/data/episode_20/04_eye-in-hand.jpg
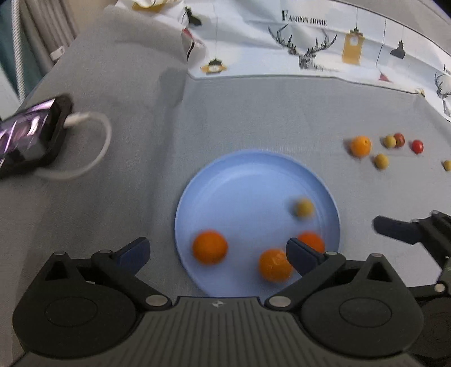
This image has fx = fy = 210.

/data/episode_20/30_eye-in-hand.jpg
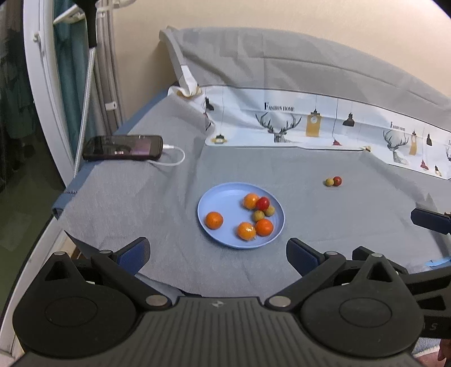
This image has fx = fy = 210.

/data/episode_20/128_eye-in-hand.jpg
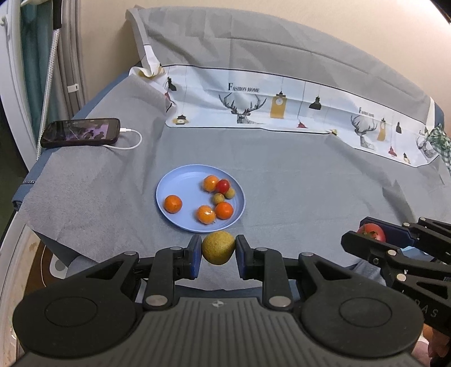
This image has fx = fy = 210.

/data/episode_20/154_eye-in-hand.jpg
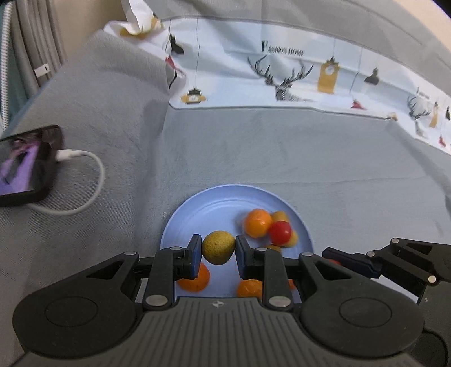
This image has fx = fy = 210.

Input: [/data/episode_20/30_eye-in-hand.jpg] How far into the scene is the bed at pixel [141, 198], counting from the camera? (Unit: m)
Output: ~0.322 metres
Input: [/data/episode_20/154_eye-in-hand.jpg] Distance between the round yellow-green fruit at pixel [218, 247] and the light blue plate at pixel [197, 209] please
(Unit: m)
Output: ~0.153 metres
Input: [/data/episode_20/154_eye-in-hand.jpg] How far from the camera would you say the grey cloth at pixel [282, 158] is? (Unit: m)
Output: ~0.372 metres
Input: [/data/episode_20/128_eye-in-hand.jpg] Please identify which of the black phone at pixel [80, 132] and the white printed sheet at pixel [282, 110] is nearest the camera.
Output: the black phone
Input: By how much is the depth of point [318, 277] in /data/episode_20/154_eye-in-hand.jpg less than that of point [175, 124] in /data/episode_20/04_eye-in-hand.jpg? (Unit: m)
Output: 0.243 metres
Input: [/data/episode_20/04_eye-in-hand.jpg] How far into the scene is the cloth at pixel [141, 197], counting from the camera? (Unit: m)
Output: ~0.212 metres
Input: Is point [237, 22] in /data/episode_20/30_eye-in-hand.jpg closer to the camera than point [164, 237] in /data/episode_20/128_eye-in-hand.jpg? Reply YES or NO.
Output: NO
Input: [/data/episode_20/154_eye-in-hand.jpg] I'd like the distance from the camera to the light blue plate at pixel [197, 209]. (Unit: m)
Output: ~0.280 metres
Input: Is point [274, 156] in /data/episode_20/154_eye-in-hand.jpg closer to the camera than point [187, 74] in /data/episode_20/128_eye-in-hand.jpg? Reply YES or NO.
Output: YES
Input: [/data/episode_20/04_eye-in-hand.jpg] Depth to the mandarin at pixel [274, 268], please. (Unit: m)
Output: ~0.197 metres
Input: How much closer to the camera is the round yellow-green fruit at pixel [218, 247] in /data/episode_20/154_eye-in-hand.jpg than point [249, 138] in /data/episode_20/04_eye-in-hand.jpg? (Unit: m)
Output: 0.189 metres
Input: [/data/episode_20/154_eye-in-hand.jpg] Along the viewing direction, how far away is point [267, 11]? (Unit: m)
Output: ~0.364 metres
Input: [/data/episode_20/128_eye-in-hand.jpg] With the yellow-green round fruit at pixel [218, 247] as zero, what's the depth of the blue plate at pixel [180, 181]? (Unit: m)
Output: ~0.364 metres
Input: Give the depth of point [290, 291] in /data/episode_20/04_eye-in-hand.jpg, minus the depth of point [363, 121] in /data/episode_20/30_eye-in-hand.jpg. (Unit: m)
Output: -0.649 metres
